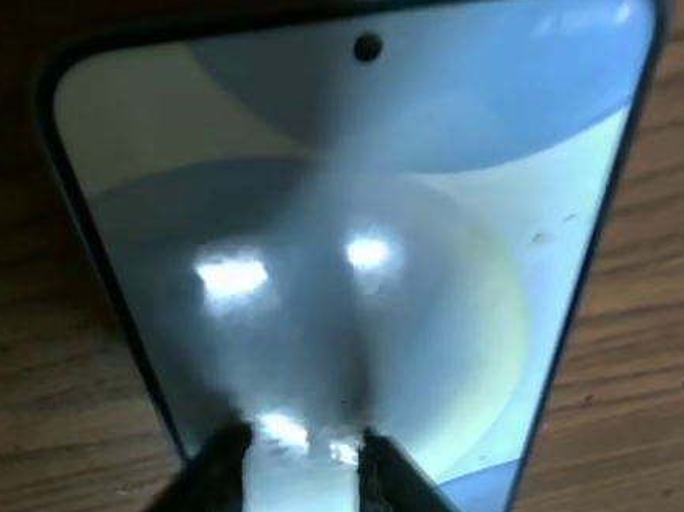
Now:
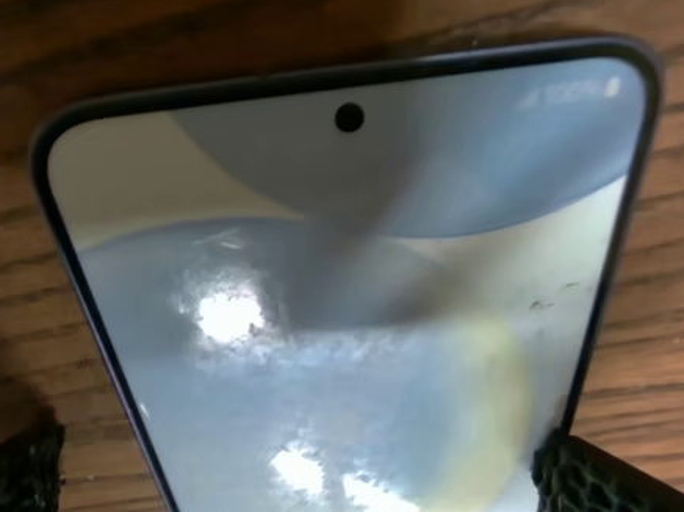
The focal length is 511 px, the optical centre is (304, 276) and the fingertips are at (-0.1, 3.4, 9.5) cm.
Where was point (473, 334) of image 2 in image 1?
[478, 269]
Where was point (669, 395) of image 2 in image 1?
[642, 317]
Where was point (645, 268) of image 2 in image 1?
[630, 198]
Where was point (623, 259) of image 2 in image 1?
[620, 190]
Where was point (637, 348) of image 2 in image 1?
[619, 275]
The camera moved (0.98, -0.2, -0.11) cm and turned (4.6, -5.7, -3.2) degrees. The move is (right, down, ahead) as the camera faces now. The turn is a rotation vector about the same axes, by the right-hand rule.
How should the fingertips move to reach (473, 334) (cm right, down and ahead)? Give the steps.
In image 1: (478, 269)
Lens distortion: small
With the camera's turn undone = (478, 269) rotated by (-4.6, 5.7, 3.2) degrees = (536, 322)
Disparity in x = 536 - 473 = 63 px
Pixels from centre = 536 - 304 = 232 px
Depth = (focal length × move right - pixels from centre × move ahead) / disparity = (511 × 0.98 - 232 × (-0.11)) / 63 = (500.78 - (-25.52)) / 63 = 526.3 / 63 = 8.4 cm
Right of the camera = (x - centre x) × depth / focal length = (473 - 304) × 8.4 / 511 = 2.8 cm
Down from the camera = (y - centre y) × depth / focal length = (334 - 276) × 8.4 / 511 = 1.0 cm
Offset = (right, down, depth) - fingertips = (2.8, 1.0, 8.4) - (-0.1, 3.4, 9.5) = (2.9, -2.4, -1.1) cm
Would the fingertips close on that exact spot? no
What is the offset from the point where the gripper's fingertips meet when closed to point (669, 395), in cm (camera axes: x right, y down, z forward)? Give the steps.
In image 1: (642, 317)
Lens distortion: small
With the camera's turn undone = (642, 317) rotated by (-4.6, 5.7, 3.2) degrees = (721, 385)
Disparity in x = 721 - 669 = 52 px
Pixels from centre = 721 - 304 = 417 px
Depth = (focal length × move right - pixels from centre × move ahead) / disparity = (511 × 0.98 - 417 × (-0.11)) / 52 = (500.78 - (-45.87)) / 52 = 546.65 / 52 = 10.5 cm
Right of the camera = (x - centre x) × depth / focal length = (669 - 304) × 10.5 / 511 = 7.5 cm
Down from the camera = (y - centre y) × depth / focal length = (395 - 276) × 10.5 / 511 = 2.4 cm
Offset = (right, down, depth) - fingertips = (7.5, 2.4, 10.5) - (-0.1, 3.4, 9.5) = (7.6, -1.0, 1.0) cm
Would the fingertips close on that exact spot? no
